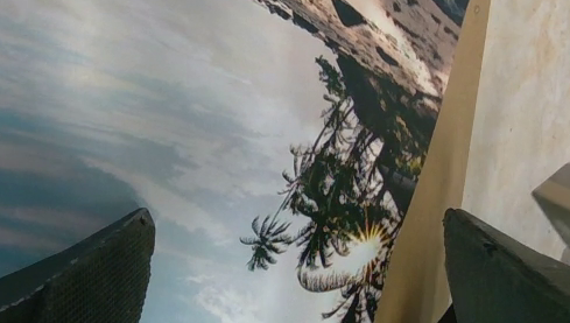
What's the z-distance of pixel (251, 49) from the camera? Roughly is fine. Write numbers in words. seventeen centimetres
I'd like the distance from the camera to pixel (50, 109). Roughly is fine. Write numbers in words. thirteen centimetres
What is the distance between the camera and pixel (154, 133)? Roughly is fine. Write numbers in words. fifteen centimetres
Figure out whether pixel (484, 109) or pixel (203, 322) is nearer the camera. pixel (203, 322)
